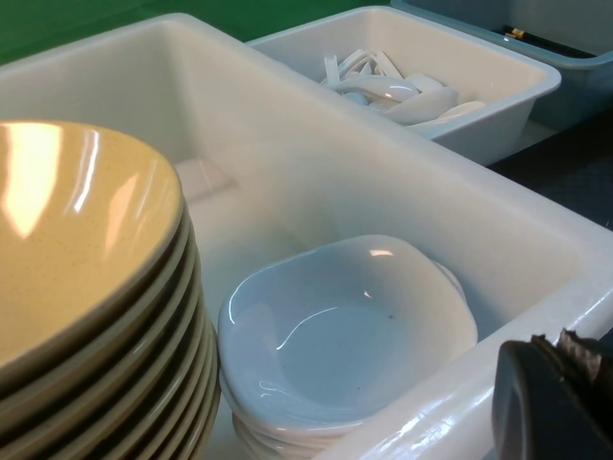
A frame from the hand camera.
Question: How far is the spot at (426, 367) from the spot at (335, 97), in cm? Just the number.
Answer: 20.4

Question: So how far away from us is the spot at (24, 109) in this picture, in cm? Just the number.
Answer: 53.3

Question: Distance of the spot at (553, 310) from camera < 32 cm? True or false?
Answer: true

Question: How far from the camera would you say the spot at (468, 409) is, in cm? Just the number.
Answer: 19.5

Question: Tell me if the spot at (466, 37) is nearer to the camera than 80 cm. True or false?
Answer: true

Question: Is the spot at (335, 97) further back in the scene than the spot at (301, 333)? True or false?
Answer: true

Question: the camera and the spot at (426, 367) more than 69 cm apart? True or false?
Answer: false

